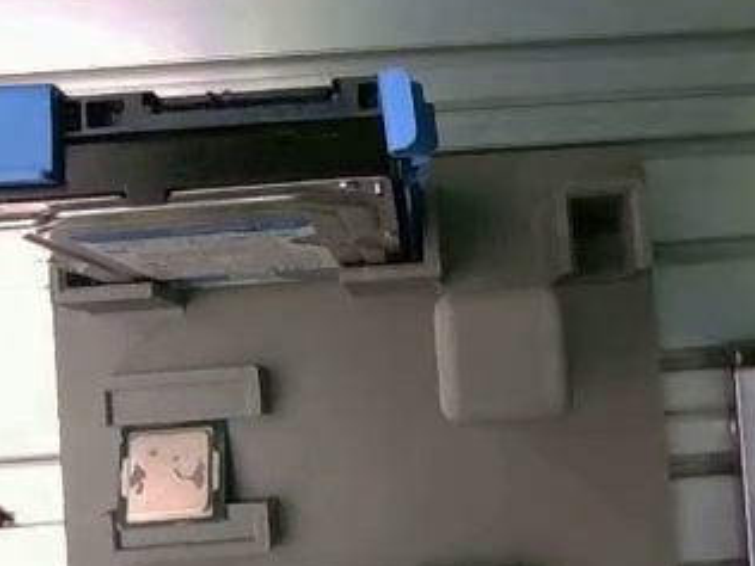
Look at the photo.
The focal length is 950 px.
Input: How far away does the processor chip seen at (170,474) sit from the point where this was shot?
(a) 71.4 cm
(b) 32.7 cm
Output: b
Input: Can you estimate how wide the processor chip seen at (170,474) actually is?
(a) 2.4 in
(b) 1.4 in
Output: b
